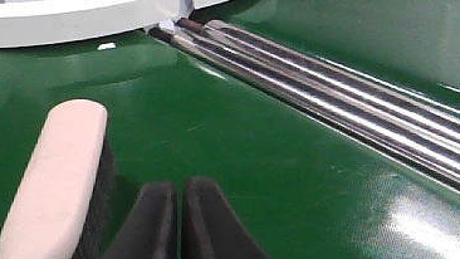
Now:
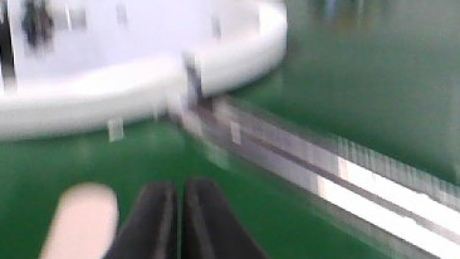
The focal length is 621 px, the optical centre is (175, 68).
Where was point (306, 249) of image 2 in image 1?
[295, 151]
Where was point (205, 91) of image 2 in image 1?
[197, 5]
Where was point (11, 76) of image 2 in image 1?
[1, 1]
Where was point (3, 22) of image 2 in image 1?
out of view
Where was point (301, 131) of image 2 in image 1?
[293, 45]
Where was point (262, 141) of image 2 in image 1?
[253, 54]
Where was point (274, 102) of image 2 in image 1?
[267, 19]
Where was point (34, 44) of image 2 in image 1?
out of view
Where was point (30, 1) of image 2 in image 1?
out of view
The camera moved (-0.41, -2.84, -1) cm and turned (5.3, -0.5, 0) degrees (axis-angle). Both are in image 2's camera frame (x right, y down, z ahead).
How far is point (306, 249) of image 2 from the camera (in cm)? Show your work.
Match in image 1: (295, 151)
Lens distortion: small
With the camera's turn undone = (295, 151) rotated by (-5.3, 0.5, 0) degrees = (303, 211)
Parallax in y = 211 − 249 = -38 px
Pixels from centre = 211 − 68 = 143 px
Depth = (focal length × move down − pixels from centre × move ahead) / parallax = (621 × (-2.84) − 143 × (-1)) / (-38) = (-1763.64 − (-143)) / (-38) = -1620.64 / (-38) = 42.6 cm
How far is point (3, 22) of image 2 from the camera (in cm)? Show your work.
Match in image 1: out of view, so can't triangulate
Depth by eye ≈ 107.8 cm
